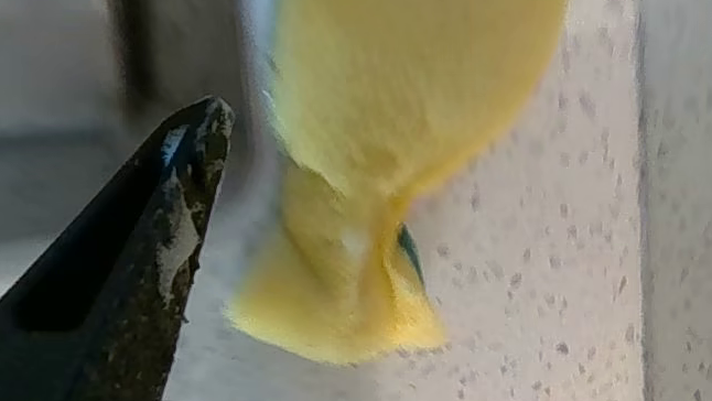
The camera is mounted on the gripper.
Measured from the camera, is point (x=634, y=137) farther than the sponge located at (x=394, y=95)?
Yes.
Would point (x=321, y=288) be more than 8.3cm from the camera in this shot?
Yes.
